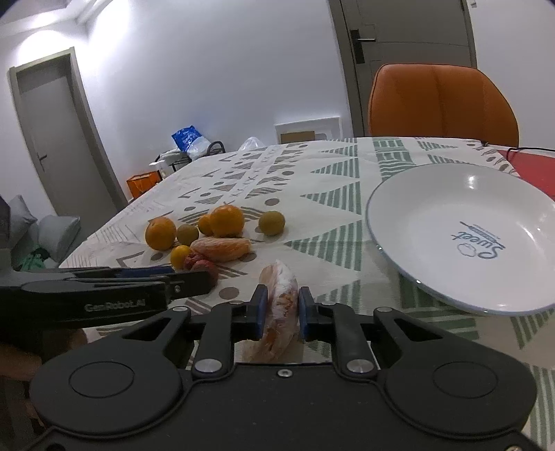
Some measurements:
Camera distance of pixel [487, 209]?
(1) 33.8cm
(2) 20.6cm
2
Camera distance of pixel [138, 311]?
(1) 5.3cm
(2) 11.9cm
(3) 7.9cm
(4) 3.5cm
2
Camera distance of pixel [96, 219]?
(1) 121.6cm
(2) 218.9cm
2
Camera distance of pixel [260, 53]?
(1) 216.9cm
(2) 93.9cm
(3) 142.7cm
3
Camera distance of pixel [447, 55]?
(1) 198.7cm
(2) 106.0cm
2
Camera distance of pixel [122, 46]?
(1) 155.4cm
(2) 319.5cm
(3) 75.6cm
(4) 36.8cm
1
